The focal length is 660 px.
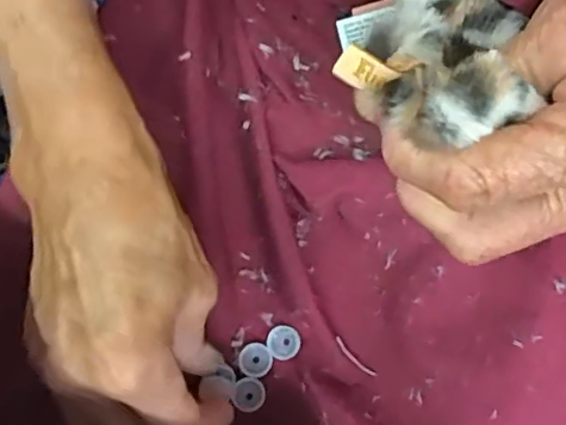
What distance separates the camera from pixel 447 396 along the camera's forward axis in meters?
0.27

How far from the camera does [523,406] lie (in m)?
0.26

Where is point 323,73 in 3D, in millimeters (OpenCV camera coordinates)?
(18, -61, 292)

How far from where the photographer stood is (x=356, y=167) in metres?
0.30

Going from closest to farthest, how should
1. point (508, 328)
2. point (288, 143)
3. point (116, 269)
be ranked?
1. point (116, 269)
2. point (508, 328)
3. point (288, 143)

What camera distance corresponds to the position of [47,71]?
0.25 metres

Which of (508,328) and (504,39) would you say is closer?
(504,39)

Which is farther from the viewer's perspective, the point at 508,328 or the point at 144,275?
the point at 508,328

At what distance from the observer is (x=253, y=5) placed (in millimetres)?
302

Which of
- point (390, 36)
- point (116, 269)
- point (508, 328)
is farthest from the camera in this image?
point (508, 328)

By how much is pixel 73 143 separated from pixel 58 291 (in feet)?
0.18

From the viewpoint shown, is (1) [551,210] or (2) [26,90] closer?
(1) [551,210]

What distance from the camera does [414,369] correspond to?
0.29 meters

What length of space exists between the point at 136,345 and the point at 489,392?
0.456ft

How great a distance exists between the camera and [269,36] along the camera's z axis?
299 mm

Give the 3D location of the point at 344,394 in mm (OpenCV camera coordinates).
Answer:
(29, 85, 307)

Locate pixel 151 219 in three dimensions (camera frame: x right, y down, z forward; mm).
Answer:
(-48, 2, 246)

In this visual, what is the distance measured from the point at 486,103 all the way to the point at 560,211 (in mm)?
44

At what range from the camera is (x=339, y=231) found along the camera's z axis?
327mm

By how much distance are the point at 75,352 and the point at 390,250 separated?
0.15m

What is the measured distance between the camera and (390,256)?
0.31 metres

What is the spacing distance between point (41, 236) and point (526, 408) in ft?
0.65

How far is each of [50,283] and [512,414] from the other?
0.18 metres
